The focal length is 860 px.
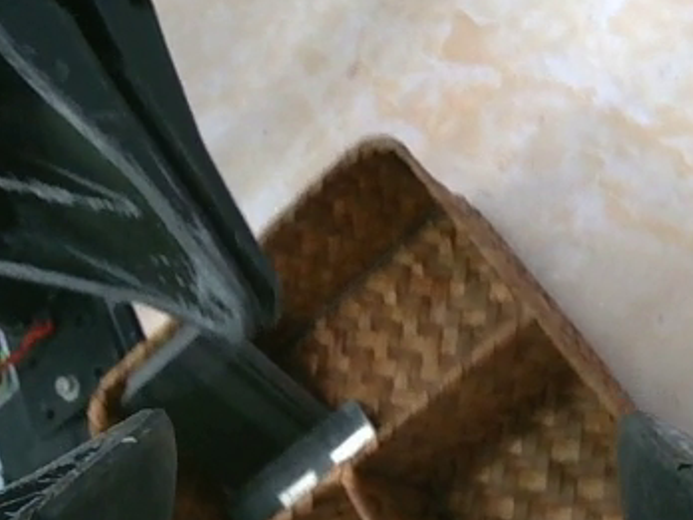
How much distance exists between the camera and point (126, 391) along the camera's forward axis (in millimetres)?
395

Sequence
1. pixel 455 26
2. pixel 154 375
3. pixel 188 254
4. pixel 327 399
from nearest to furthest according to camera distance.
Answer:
1. pixel 188 254
2. pixel 154 375
3. pixel 327 399
4. pixel 455 26

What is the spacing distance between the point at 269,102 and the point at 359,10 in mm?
74

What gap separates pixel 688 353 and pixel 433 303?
12.1 cm

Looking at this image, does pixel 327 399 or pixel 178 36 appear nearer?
pixel 327 399

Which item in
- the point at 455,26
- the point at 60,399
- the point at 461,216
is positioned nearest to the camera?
the point at 461,216

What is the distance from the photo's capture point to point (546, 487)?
0.35 meters

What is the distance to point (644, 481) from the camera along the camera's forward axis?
12.7 centimetres

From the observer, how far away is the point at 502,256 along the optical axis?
0.34 meters

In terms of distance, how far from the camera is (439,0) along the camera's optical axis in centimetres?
47.5

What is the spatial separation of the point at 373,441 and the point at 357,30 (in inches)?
10.68

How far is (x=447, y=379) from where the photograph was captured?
0.31 m

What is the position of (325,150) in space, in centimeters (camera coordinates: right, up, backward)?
(-1.0, 5.9, -48.0)

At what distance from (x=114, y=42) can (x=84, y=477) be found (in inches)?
4.50

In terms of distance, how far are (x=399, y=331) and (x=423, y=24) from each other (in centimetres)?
17.4

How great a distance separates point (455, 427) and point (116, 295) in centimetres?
17.2

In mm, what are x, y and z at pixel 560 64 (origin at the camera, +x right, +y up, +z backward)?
(106, 95, -421)

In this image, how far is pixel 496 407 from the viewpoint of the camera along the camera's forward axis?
34.5 cm

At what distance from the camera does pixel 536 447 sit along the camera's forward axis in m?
0.36

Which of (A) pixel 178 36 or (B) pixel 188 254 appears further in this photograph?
(A) pixel 178 36

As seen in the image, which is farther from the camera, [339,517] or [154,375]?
[154,375]

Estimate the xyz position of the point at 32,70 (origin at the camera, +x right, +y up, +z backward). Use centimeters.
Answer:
(-6.3, 3.8, -18.2)

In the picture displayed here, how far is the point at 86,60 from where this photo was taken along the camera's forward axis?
189 millimetres
